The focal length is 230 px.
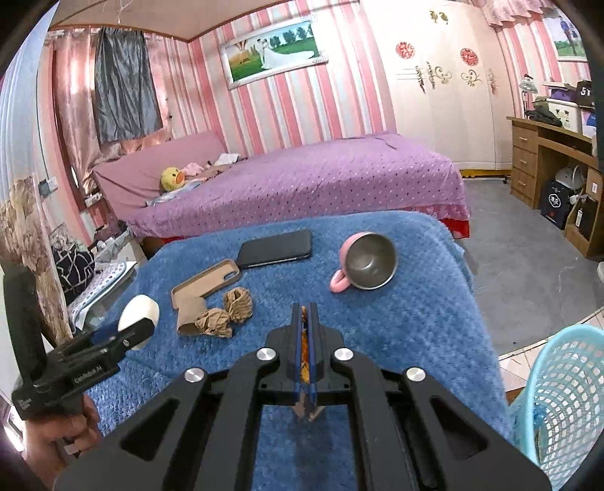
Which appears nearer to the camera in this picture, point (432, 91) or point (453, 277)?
point (453, 277)

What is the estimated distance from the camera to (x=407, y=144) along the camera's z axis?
4.304 feet

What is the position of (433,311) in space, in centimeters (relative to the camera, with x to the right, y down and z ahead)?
(16.1, 7.7, 24.7)

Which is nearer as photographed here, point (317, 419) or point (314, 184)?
point (317, 419)

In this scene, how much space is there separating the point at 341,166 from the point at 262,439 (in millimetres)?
1078

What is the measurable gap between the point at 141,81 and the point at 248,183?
168.2cm

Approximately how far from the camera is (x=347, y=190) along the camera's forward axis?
0.978 m

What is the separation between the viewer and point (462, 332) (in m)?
0.211

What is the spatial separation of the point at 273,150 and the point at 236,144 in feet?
1.748

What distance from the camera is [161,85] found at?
1.611m

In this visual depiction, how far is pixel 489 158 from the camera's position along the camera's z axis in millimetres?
1766

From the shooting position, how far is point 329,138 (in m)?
2.628

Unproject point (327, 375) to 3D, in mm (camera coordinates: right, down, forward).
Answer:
(8, 43, 71)

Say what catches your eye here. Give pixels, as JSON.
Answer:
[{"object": "blue basket", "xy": [563, 393]}]

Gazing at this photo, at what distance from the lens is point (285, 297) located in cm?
34.9

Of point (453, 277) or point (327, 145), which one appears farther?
point (327, 145)

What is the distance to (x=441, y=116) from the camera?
171.9 centimetres

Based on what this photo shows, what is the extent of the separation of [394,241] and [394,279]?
0.326ft
